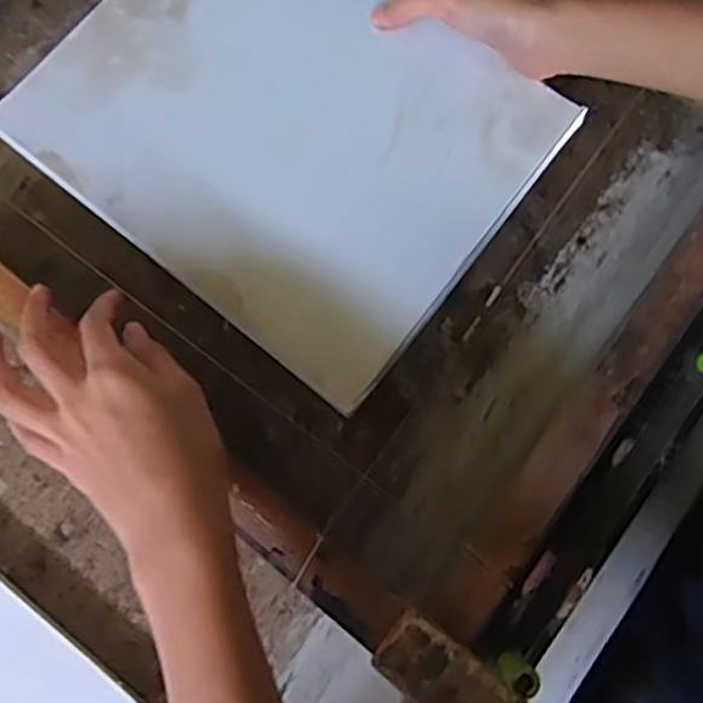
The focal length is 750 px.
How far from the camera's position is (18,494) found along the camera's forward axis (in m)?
0.436

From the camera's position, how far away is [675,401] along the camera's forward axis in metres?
0.403

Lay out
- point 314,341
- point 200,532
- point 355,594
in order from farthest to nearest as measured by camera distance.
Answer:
point 314,341 > point 355,594 > point 200,532

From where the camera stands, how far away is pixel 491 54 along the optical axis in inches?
16.80

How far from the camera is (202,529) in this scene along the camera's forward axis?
0.320m

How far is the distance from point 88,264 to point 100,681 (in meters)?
0.230

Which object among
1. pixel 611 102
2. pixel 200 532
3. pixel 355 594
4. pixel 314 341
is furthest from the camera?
pixel 611 102

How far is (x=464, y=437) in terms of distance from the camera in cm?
43.6

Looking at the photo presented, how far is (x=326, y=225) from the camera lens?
1.383 ft

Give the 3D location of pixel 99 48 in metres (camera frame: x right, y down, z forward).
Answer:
(-0.150, -0.181, 0.437)

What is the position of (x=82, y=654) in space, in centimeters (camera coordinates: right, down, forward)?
(-13.8, 15.5, 40.2)

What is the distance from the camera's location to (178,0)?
44.4 cm

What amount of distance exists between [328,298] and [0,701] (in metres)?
0.265

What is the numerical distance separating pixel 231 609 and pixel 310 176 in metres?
0.237

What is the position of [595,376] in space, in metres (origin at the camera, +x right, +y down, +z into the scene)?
(0.129, 0.013, 0.394)

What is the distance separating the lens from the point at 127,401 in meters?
0.338

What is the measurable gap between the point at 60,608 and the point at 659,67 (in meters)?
0.434

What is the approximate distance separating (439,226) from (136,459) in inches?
8.16

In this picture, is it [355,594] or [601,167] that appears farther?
[601,167]

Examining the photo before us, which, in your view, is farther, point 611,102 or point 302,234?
point 611,102

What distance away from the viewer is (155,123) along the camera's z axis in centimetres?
43.1

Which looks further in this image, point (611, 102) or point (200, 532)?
point (611, 102)

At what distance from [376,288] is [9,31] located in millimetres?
324
